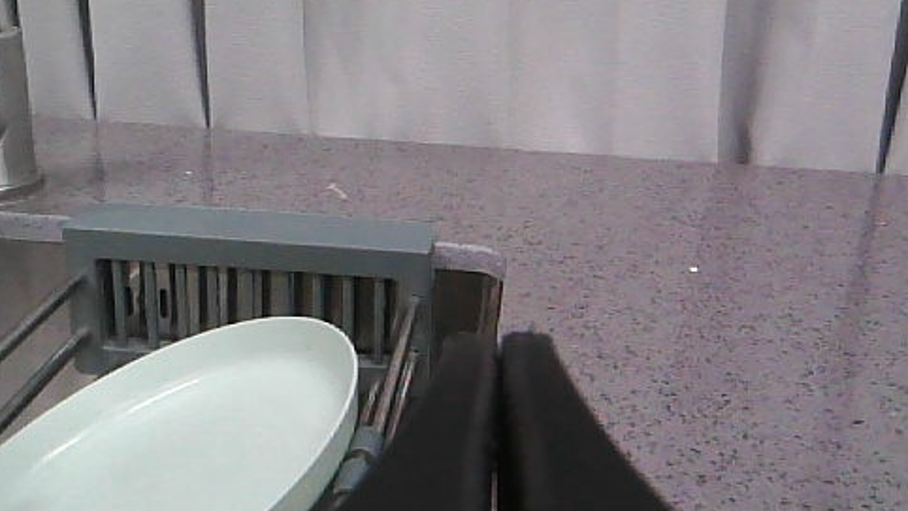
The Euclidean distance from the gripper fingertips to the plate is 31.3 centimeters.
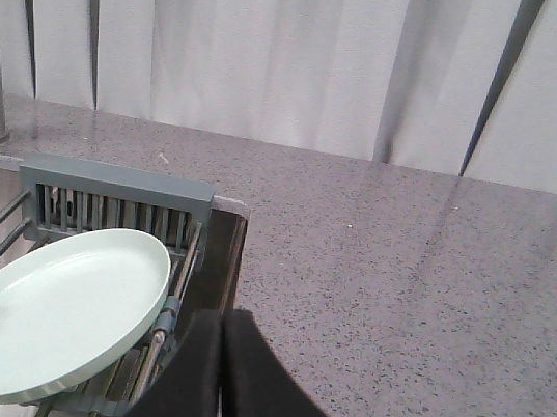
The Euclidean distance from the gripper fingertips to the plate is 32.3 centimeters.
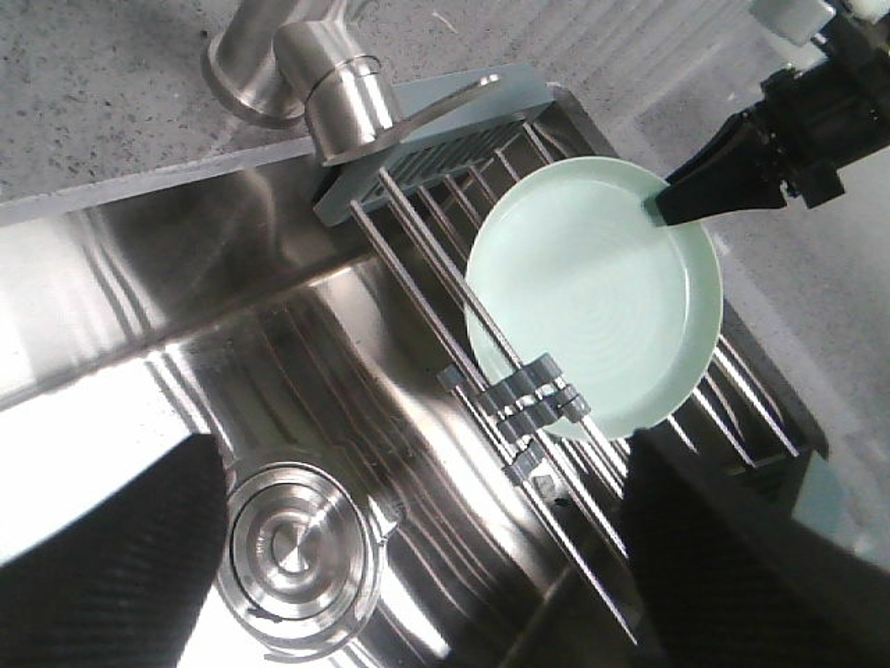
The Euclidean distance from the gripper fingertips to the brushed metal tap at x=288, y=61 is 22.2 centimeters.
